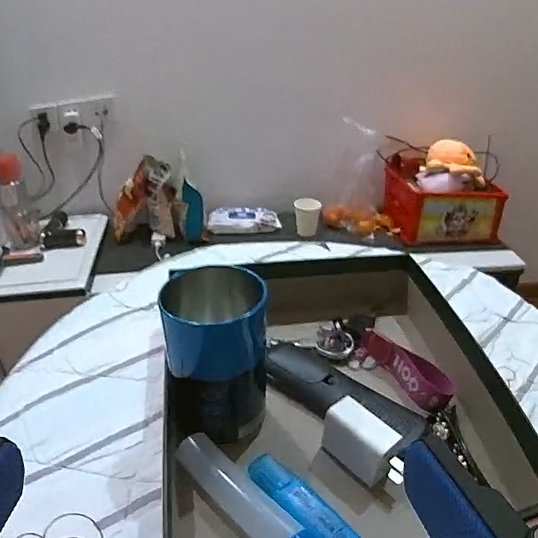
**What's the overall length of the blue cup at (205, 357)?**
110 millimeters.

**Width of the blue cup at (205, 357) please.**
60 millimeters.

**Depth of the blue cup at (205, 357) from the viewer?**
264 millimeters.

**The translucent bottle at (22, 218) and the blue tube at (330, 536): which is further from the camera?**
The translucent bottle.

